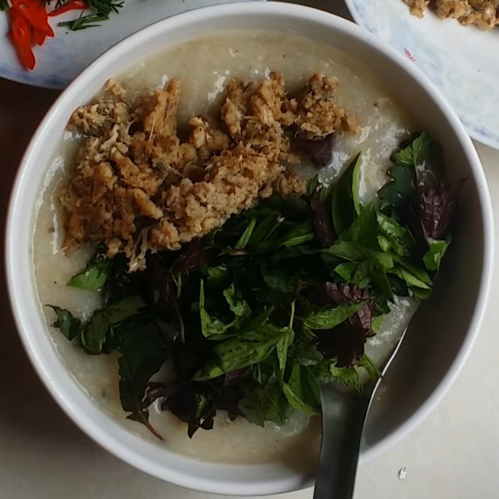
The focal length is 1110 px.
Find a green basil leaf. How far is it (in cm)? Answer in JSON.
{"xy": [241, 351], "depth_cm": 34.9}
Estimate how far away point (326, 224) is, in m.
0.356
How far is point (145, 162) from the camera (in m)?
0.361
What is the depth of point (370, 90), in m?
0.378
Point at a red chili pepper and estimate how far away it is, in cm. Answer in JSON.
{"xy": [21, 38], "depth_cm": 40.0}
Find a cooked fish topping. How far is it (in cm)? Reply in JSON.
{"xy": [191, 169], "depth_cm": 36.4}
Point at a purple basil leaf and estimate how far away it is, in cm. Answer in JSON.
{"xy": [350, 329], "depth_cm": 35.1}
